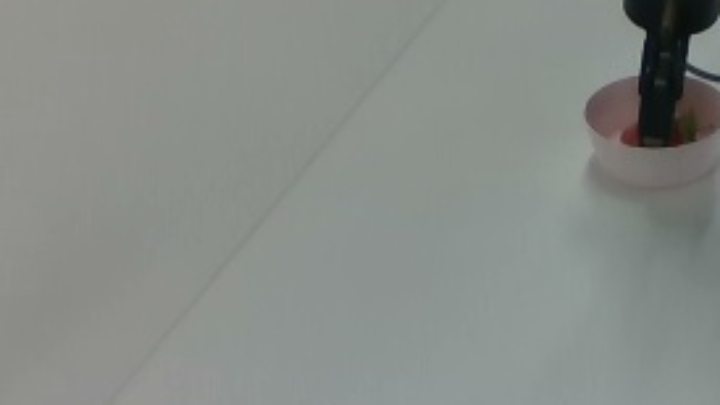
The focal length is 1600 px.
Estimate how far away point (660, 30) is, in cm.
118.9
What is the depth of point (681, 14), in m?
1.18
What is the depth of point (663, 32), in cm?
118.9
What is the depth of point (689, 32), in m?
1.19
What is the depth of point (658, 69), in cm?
119.5
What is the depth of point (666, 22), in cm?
118.3
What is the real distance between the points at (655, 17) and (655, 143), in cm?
11.2
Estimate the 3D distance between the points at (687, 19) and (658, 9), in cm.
2.3
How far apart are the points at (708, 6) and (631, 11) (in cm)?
5.7
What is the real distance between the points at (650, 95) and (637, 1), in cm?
7.0
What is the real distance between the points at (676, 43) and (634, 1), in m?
0.04
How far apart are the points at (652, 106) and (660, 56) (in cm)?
3.8
